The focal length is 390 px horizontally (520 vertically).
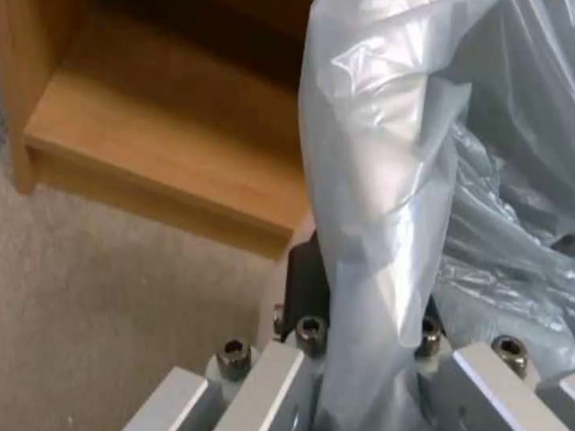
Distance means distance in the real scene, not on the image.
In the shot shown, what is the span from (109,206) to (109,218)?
12mm

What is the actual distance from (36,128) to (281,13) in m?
0.376

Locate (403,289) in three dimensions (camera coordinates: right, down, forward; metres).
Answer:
(0.029, 0.014, 0.094)

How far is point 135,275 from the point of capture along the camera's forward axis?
1.417 ft

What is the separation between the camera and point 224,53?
1.845ft

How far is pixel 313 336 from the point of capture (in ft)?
0.343

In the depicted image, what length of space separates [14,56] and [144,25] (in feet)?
0.656

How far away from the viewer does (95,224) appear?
44.1 centimetres

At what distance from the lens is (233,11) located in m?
0.619

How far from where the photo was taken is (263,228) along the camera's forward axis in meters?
0.462

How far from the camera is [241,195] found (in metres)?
0.458

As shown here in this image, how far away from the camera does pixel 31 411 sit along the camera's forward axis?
1.128ft

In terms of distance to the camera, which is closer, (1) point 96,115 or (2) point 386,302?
(2) point 386,302

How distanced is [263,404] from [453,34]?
0.341 feet

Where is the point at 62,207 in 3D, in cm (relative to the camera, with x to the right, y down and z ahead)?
(-24.5, -0.7, 43.6)

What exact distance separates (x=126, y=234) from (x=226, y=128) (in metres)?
0.151

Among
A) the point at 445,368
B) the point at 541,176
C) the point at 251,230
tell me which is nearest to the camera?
the point at 445,368

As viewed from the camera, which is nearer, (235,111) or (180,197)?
(180,197)

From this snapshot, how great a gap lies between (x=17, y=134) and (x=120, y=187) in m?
0.099

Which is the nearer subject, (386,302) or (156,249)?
(386,302)

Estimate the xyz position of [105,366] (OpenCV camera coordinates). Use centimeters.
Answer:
(-17.6, 11.0, 38.1)

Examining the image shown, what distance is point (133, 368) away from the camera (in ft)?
1.276

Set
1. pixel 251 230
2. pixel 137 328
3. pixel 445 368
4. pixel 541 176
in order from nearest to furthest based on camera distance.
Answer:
pixel 445 368 → pixel 541 176 → pixel 137 328 → pixel 251 230
